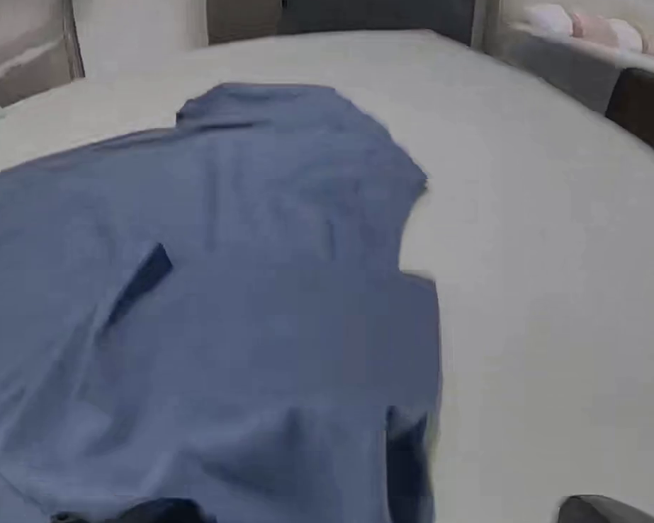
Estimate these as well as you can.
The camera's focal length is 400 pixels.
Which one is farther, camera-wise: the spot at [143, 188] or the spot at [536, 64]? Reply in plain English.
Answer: When the spot at [143, 188] and the spot at [536, 64] are compared by camera distance, the farther is the spot at [536, 64].
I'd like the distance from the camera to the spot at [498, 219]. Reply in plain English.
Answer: The z-distance from the camera to the spot at [498, 219] is 26.0 centimeters.
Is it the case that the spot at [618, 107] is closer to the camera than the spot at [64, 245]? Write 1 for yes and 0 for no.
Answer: 0
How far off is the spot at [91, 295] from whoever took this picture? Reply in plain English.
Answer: In camera coordinates, the spot at [91, 295] has a depth of 22.8 centimeters.
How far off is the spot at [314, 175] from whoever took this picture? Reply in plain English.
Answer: The spot at [314, 175] sits 31.2 centimeters from the camera.
